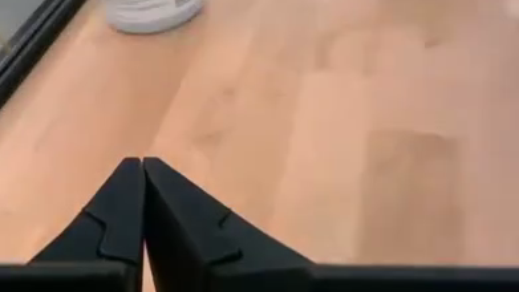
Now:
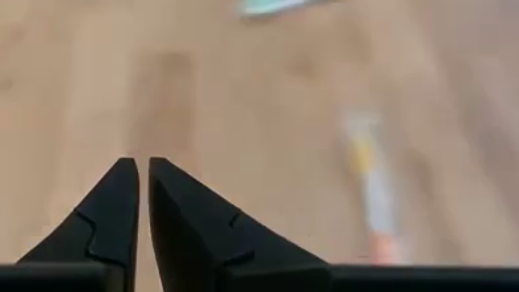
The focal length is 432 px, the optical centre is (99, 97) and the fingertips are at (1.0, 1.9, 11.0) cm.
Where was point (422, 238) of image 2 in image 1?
out of view
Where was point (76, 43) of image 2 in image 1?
[298, 107]
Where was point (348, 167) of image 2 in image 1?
out of view
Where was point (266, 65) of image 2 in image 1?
out of view
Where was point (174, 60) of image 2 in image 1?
[433, 143]
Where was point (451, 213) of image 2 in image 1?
out of view
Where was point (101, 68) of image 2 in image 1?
[329, 138]
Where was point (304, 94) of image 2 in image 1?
out of view
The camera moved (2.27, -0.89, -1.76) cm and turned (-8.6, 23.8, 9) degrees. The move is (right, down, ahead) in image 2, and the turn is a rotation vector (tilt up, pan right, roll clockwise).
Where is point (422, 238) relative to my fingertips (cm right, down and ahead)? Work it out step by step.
Match in image 1: out of view, so can't triangulate
Depth by eye ≈ 24.9 cm
Right of the camera ≈ 19.0 cm
Down from the camera ≈ 8.3 cm
From the fingertips = (right, down, depth) − fingertips = (19.0, 8.3, 24.9) − (1.0, 1.9, 11.0) = (18.0, 6.4, 13.9) cm
Between the fingers? no
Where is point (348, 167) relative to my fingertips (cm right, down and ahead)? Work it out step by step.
Match in image 1: out of view, so can't triangulate
Depth by eye ≈ 27.7 cm
Right of the camera ≈ 16.2 cm
Down from the camera ≈ 4.6 cm
From the fingertips = (right, down, depth) − fingertips = (16.2, 4.6, 27.7) − (1.0, 1.9, 11.0) = (15.2, 2.7, 16.7) cm
Between the fingers? no
